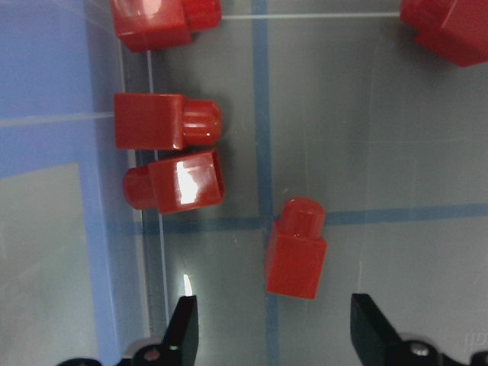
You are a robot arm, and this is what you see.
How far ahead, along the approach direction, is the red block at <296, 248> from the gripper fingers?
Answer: 5.0 cm.
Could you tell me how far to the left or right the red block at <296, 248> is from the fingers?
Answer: Right by 1.7 cm.
